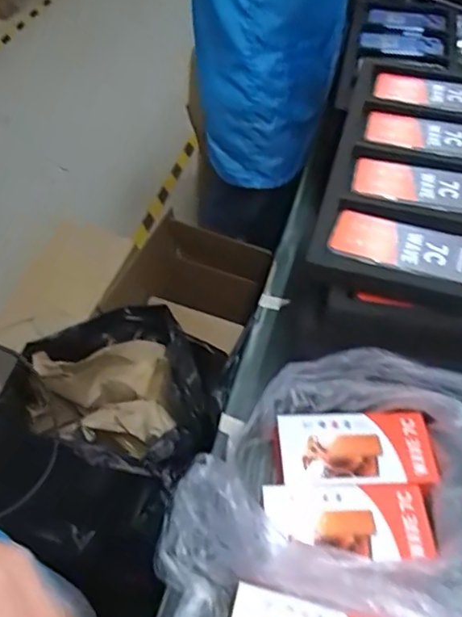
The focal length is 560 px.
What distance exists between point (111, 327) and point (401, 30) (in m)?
0.88

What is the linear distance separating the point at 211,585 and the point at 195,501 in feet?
0.30

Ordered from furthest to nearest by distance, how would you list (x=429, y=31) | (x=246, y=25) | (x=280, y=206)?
(x=280, y=206) > (x=429, y=31) > (x=246, y=25)

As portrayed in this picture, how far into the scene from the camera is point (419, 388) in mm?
688

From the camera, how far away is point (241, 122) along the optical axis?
3.951 ft

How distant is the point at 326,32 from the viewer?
1.08m

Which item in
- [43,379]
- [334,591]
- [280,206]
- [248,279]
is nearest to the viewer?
[334,591]

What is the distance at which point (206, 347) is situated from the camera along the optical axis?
43.00 inches

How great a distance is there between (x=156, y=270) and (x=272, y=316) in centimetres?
73.6

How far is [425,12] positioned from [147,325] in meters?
0.92

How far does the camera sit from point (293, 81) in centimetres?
114.3

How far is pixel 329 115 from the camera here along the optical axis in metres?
1.02

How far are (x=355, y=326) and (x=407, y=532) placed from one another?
23.2cm

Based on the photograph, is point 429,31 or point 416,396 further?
point 429,31

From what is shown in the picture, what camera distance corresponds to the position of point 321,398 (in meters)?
0.70

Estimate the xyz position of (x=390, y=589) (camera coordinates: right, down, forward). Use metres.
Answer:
(0.147, 0.259, 0.513)

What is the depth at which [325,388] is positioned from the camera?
699 mm

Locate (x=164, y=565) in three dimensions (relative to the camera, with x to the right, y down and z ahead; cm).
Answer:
(-7.7, 29.4, 62.9)

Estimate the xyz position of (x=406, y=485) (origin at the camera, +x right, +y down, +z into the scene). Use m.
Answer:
(0.202, 0.203, 0.645)

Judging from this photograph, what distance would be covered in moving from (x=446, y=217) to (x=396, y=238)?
7.7cm

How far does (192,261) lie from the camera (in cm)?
151.8

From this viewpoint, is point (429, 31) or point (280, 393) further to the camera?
point (429, 31)
